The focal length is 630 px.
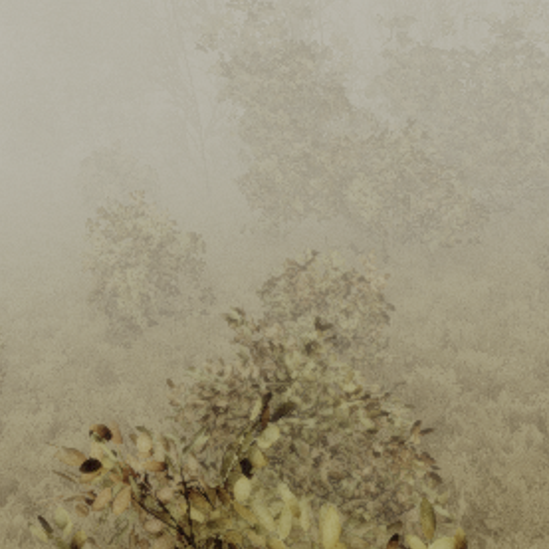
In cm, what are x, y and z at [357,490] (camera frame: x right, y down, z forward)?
(62, 179, 619)

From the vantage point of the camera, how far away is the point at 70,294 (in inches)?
546

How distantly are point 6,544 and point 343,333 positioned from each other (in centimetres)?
498

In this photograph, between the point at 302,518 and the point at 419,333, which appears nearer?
the point at 302,518

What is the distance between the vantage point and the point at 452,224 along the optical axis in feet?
47.9

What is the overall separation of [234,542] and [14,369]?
8714 mm

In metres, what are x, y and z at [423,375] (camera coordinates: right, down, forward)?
(1.83, 1.23, 9.43)

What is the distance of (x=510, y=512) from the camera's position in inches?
279

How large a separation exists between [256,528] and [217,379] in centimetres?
262

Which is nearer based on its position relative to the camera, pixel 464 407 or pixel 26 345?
pixel 464 407

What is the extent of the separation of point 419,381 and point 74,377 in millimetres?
4922

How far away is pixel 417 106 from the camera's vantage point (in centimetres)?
1695

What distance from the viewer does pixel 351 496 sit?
6.14m

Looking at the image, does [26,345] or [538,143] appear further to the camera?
[538,143]

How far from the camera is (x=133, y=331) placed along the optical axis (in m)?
12.5

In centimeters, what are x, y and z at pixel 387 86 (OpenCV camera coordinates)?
(299, -522, 1776)

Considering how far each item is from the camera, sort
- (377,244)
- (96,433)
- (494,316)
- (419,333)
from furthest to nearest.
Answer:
(377,244) → (494,316) → (419,333) → (96,433)

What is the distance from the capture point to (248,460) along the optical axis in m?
3.26

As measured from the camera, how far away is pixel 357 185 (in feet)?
46.5

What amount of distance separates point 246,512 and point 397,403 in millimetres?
3441

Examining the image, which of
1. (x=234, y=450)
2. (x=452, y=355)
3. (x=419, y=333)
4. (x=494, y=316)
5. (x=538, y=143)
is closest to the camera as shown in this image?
(x=234, y=450)

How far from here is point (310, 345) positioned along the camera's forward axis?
5989 millimetres

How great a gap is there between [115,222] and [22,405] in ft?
14.0
